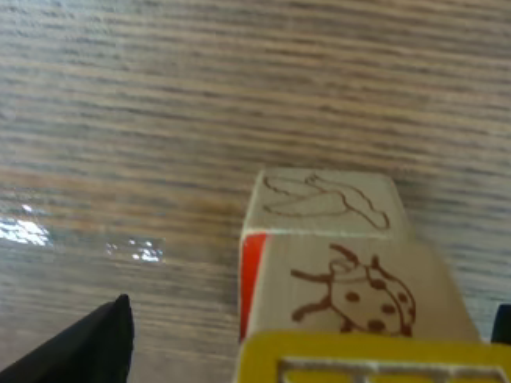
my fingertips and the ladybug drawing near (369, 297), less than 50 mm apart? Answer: Yep.
